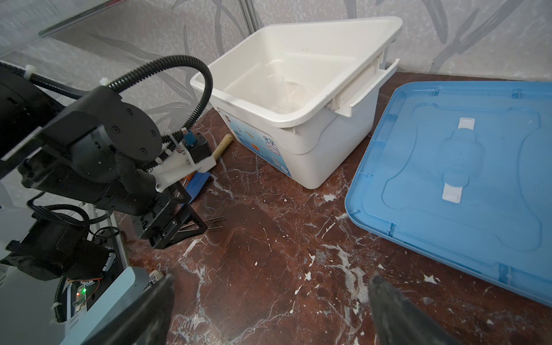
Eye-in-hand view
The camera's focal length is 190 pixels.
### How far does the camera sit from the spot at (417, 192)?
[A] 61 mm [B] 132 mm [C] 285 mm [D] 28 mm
C

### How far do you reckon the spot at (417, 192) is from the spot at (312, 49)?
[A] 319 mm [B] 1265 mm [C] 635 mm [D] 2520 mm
A

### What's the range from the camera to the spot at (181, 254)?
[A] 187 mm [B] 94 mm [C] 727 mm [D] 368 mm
D

